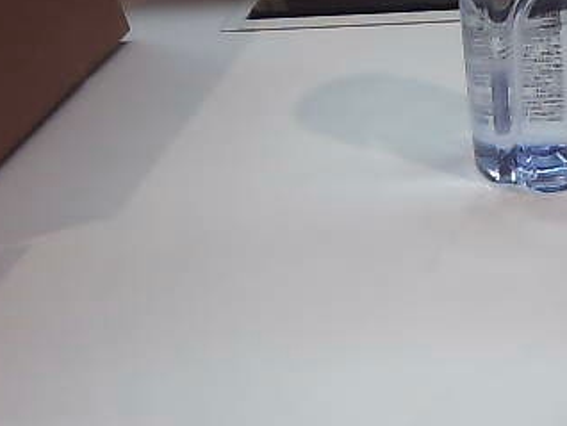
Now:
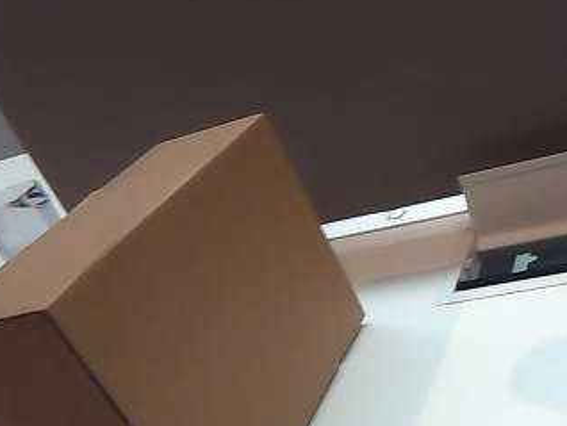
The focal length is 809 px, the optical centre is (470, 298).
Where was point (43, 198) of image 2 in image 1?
out of view
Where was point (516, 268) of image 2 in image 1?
[322, 6]
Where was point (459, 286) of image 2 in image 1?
[252, 15]
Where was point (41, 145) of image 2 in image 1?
out of view
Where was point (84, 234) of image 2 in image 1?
out of view
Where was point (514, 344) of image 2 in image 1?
[308, 76]
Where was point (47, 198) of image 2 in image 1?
out of view
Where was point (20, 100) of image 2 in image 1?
out of view
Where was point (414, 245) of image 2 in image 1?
out of view
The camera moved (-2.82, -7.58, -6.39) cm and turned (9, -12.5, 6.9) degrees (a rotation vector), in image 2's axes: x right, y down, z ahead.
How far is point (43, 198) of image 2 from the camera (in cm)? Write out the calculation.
In image 1: out of view, so can't triangulate
Estimated depth ≈ 90.3 cm
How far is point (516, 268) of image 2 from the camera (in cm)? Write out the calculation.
In image 1: (322, 6)
Lens distortion: small
With the camera's turn undone = (322, 6) rotated by (-9, 12.5, -6.9) degrees = (478, 155)
Disparity in y = 155 - 268 = -113 px
Pixels from centre = 155 - 298 = -143 px
Depth = (focal length * move down - pixels from centre * move ahead) / disparity = (809 * (-7.58) - (-143) * (-6.39)) / (-113) = (-6132.22 - 913.77) / (-113) = -7045.99 / (-113) = 62.4 cm
